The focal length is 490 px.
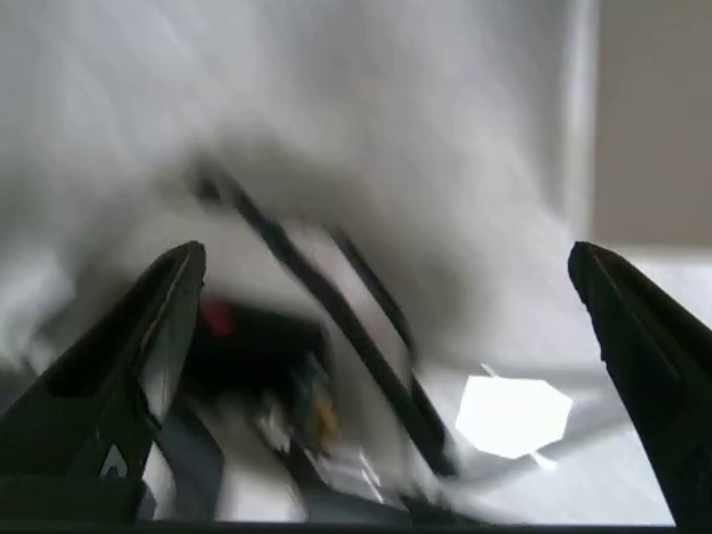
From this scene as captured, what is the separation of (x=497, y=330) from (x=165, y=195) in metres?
0.578

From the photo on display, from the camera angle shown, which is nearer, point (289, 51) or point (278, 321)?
point (278, 321)

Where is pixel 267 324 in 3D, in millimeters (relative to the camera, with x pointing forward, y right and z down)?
(534, -97, 62)

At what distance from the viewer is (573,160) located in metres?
0.691

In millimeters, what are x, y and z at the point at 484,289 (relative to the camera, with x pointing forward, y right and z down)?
(734, 193, 34)

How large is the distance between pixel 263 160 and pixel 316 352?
1.231 feet

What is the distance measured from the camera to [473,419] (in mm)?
758

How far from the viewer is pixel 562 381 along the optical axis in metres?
0.714

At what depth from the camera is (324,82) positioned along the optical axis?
2.479ft

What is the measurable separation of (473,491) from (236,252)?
557 mm

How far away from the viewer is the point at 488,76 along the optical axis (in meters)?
0.708

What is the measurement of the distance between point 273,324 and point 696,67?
66.1 centimetres

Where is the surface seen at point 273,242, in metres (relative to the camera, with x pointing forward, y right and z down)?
(0.520, -0.088, -0.027)

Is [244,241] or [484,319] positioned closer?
[244,241]

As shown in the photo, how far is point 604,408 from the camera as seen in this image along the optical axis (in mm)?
705

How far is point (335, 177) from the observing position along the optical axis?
0.756 metres

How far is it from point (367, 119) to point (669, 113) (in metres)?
0.424

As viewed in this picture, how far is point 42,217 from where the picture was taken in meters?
0.870

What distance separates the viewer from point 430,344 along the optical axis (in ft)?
2.497

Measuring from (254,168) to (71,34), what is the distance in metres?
0.411

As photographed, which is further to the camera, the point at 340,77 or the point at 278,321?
the point at 340,77
